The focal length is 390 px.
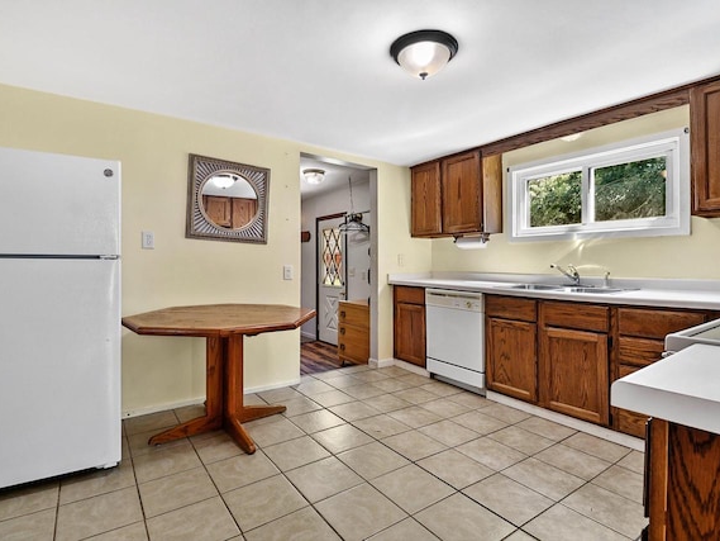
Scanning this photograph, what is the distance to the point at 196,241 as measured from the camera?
2.90m

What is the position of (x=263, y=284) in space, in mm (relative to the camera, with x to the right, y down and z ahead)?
(-797, 115, 3212)

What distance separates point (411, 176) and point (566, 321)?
7.49 ft

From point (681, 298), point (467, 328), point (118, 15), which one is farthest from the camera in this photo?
point (467, 328)

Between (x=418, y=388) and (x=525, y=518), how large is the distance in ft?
5.54

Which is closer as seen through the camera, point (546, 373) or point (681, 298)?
point (681, 298)

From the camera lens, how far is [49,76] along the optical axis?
2194 mm

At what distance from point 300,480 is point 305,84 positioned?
2170 mm

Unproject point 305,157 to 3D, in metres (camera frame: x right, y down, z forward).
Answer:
(-0.49, -1.01, 3.47)

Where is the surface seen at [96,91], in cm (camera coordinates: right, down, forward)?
(-162, -110, 239)

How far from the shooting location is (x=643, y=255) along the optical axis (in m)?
2.72

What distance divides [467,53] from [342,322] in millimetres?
3072

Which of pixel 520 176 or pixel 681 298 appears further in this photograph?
pixel 520 176

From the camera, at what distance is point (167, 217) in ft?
9.15

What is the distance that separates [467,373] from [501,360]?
334 millimetres

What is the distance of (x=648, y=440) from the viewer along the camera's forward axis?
68 cm

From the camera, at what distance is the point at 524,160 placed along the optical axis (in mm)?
3459

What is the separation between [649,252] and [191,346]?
3.31 meters

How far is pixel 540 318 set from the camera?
105 inches

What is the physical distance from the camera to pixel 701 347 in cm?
93

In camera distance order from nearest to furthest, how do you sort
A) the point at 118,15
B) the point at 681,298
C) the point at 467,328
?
1. the point at 118,15
2. the point at 681,298
3. the point at 467,328

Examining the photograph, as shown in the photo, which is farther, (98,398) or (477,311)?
(477,311)

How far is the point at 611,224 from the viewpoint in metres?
2.97
